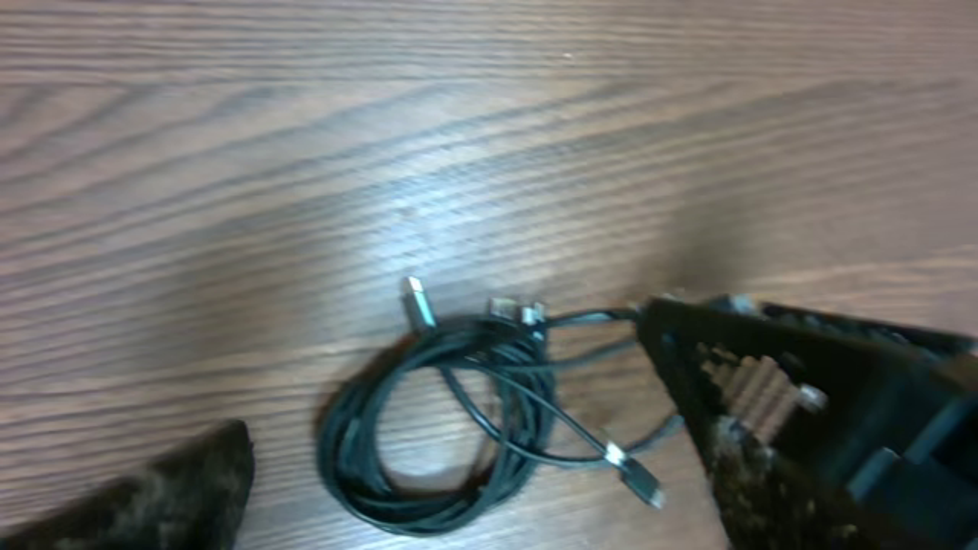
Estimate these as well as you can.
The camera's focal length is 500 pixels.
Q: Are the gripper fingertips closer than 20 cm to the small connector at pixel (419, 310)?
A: yes
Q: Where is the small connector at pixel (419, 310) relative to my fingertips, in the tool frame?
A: 3.4 cm left, then 4.8 cm down, then 13.7 cm forward
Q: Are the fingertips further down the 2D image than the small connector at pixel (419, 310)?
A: yes
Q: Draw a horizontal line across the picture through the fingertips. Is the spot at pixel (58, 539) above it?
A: no
